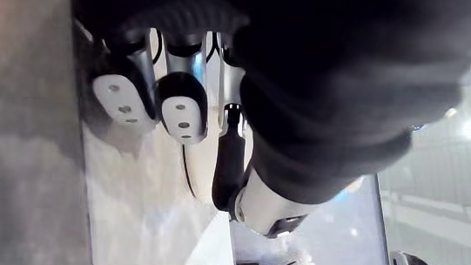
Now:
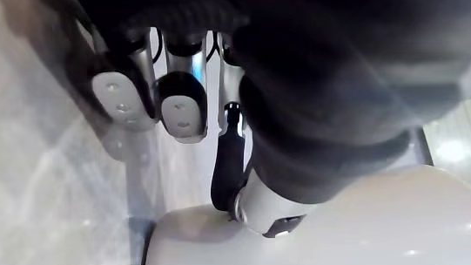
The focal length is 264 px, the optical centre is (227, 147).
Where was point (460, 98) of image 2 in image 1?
on the gripper
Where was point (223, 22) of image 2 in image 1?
on the gripper
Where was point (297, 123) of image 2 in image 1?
on the gripper
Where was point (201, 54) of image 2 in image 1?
on the gripper
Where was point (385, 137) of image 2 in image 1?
on the gripper
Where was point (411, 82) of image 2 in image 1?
on the gripper
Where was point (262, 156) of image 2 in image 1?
on the gripper
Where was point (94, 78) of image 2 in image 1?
on the gripper
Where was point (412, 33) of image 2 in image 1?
on the gripper
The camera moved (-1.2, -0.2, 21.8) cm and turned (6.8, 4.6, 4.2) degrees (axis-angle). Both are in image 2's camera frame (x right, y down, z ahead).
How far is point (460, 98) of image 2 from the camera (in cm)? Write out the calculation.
Match in image 1: it moves with the camera, so can't triangulate
Depth by eye ≈ 6.1 cm
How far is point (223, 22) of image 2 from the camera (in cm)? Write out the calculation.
Match in image 1: it moves with the camera, so can't triangulate
Depth by eye ≈ 6.4 cm
